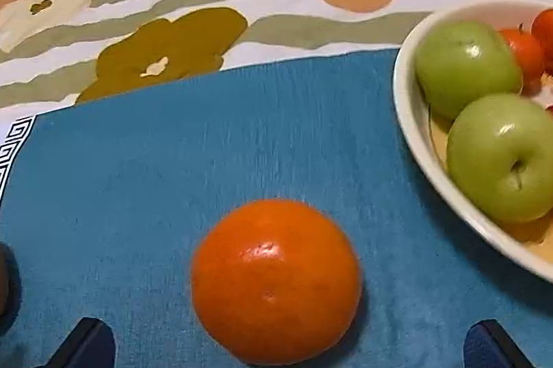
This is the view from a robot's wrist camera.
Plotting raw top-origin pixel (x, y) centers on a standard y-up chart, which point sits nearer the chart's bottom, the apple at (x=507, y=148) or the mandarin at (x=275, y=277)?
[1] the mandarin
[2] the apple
[2]
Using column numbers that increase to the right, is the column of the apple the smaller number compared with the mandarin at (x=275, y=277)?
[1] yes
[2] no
[2]
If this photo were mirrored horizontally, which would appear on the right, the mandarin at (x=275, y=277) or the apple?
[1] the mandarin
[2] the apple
[1]
